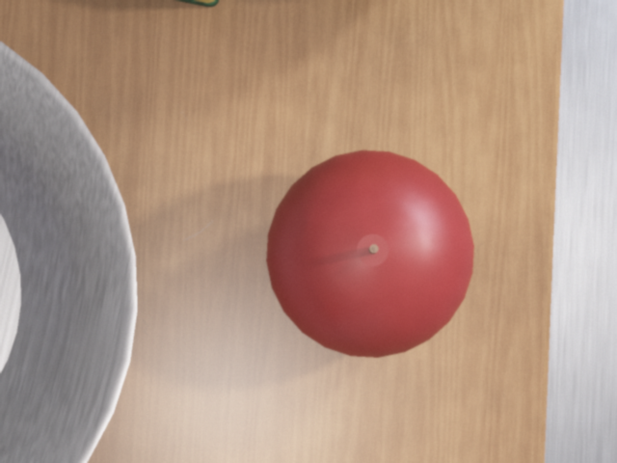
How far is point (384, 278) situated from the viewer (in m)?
0.39

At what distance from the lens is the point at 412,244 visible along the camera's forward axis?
392mm

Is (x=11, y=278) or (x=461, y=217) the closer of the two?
(x=461, y=217)

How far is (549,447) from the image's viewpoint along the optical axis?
1376 mm

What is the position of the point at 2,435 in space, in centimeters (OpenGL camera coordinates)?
(-10.4, -6.9, -44.2)

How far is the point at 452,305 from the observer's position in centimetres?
40.7

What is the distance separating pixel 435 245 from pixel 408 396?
0.249 feet

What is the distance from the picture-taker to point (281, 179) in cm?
45.5

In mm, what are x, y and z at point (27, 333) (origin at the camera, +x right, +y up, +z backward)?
(-96, -35, -447)

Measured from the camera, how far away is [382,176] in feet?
1.31

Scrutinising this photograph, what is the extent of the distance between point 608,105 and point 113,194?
3.429 feet

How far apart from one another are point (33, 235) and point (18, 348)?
39 mm

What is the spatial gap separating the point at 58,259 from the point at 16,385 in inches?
1.78

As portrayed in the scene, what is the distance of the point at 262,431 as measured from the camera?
450 millimetres

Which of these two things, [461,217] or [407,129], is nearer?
[461,217]

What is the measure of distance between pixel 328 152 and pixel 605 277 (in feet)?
3.23

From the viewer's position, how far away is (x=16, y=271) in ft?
1.48

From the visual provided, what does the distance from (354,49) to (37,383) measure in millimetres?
159

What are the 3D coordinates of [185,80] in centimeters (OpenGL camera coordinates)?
(-4.3, 5.3, -45.7)

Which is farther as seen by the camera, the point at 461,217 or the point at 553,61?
the point at 553,61

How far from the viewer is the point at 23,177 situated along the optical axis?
446mm
